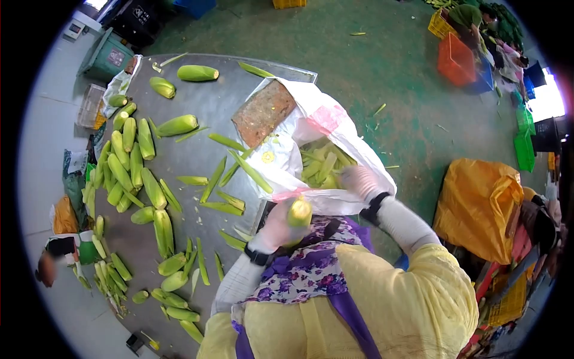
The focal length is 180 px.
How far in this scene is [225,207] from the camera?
575 millimetres

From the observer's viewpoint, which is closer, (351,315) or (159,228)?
(351,315)

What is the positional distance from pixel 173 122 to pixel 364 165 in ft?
2.274

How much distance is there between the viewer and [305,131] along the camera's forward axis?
26.18 inches

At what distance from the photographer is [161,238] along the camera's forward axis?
555 mm

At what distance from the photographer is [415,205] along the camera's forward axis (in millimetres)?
1235

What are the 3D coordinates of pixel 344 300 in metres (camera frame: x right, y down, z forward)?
(0.066, 0.154, 0.196)

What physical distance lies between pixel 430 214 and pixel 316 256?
4.735 ft

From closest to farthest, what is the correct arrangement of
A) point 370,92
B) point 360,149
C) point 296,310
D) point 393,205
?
point 296,310 < point 393,205 < point 360,149 < point 370,92

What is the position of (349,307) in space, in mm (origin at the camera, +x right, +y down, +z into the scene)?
(70, 158, 184)

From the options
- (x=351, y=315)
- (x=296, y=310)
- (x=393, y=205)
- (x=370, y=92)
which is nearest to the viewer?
(x=351, y=315)

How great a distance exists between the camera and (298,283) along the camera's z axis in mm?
252

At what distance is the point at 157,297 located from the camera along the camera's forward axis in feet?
1.842

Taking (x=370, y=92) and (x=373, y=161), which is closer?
(x=373, y=161)

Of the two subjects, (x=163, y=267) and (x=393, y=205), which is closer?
(x=393, y=205)

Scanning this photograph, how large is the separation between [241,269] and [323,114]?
47.9 centimetres

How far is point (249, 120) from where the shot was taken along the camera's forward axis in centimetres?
52.9

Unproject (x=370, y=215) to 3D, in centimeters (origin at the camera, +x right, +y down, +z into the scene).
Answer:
(22.1, 9.7, 49.0)

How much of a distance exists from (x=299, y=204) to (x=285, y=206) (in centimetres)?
3.9

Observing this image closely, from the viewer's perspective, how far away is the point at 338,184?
85.6cm

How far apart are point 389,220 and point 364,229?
0.531 ft

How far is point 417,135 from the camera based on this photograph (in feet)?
4.018

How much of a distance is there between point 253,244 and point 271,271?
0.078 m
